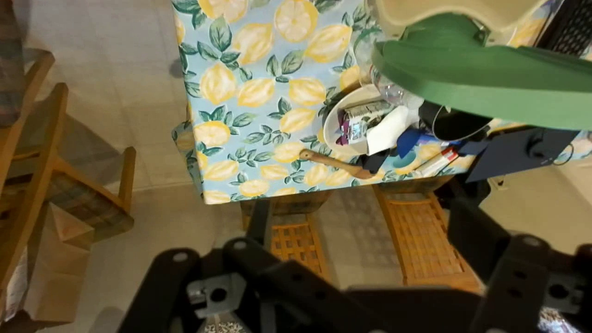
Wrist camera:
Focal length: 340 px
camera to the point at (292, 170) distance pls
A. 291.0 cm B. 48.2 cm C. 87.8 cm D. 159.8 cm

C

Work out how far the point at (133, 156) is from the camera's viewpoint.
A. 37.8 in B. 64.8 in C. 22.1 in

B

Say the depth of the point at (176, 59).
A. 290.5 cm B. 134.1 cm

B

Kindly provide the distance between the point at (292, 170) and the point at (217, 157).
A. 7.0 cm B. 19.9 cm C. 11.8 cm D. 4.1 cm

B

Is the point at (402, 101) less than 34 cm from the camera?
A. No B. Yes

A

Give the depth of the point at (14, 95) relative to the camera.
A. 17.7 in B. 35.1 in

B

